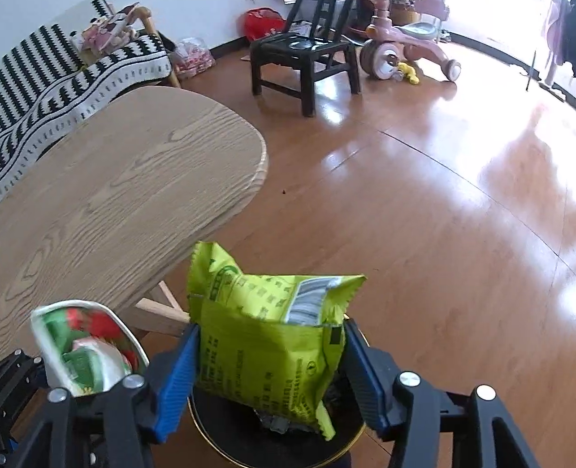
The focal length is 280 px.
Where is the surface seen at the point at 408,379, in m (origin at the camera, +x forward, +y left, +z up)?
(0.068, -0.037, -0.042)

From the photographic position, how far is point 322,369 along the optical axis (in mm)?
101

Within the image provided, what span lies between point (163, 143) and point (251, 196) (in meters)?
0.157

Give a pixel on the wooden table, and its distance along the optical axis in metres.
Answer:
(100, 215), 0.251 metres

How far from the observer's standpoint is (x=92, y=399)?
0.185ft

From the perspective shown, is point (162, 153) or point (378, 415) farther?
point (162, 153)

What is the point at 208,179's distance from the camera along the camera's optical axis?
0.254 m

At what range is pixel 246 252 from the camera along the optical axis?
2.430 feet

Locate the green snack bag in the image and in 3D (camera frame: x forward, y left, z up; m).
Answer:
[266, 341], at (0.098, 0.008, -0.041)

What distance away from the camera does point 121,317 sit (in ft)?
0.639

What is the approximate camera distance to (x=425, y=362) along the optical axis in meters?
0.520

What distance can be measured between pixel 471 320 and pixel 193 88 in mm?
1826

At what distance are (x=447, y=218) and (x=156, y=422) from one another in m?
0.864

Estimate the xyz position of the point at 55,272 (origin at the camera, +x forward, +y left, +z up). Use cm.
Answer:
(21.5, 24.9, -3.5)

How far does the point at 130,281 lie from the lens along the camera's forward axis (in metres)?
0.198

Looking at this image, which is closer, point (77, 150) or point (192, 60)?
point (77, 150)

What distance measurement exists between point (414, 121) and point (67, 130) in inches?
57.56

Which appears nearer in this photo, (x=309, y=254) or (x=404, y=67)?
(x=309, y=254)

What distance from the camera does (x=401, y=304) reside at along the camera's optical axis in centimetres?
60.9
